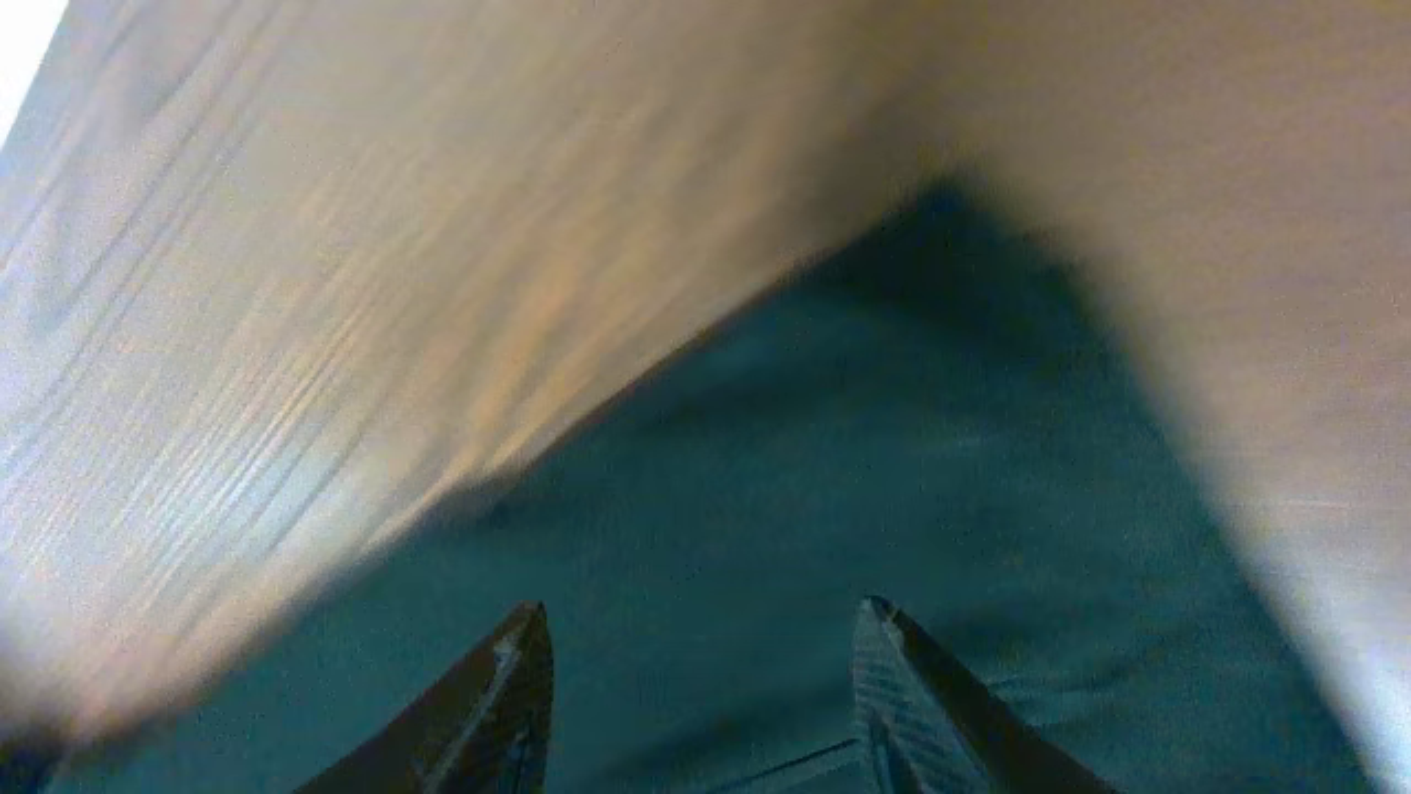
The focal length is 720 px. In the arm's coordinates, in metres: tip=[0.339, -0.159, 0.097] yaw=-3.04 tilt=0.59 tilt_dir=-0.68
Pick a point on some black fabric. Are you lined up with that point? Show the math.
Black fabric: pixel (898, 444)
Where the gripper would land: (872, 515)
Gap right in the picture ≈ 0.006 m
Gap up in the picture ≈ 0.019 m
Picture right, in the arm's axes = (cos(yaw), sin(yaw)) = (cos(-3.04), sin(-3.04)) = (-0.995, -0.101)
Picture up, in the arm's axes = (-sin(yaw), cos(yaw)) = (0.101, -0.995)
Move = gap right × picture right + gap up × picture up = 0.006 × (-0.995, -0.101) + 0.019 × (0.101, -0.995) = (-0.004, -0.020) m
New position = tip + move = (0.339, -0.159) + (-0.004, -0.020) = (0.335, -0.179) m
Distance to move = √((-0.004)² + (-0.020)²) = 0.02040 m
Lined up (within 0.02 m)? 0.02040 ≥ 0.02, so no
